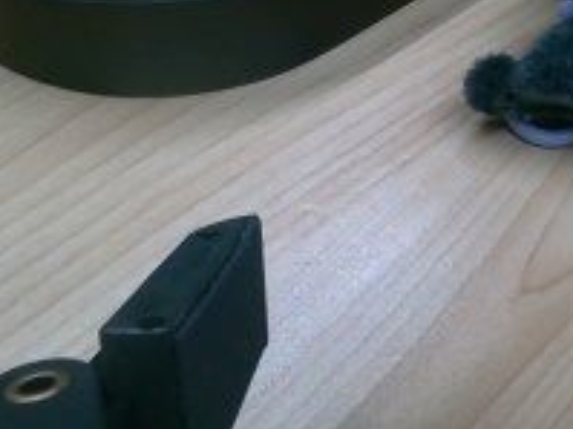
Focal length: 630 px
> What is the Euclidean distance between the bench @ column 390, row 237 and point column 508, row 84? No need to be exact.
Just about 5cm.
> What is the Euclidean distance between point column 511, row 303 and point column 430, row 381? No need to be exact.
Just about 3cm.
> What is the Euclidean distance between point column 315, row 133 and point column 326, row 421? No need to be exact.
Just about 8cm.
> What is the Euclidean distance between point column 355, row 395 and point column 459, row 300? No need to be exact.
Just about 3cm.
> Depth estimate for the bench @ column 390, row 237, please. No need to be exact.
Depth: 15cm.
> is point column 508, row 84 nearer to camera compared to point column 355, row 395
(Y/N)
N
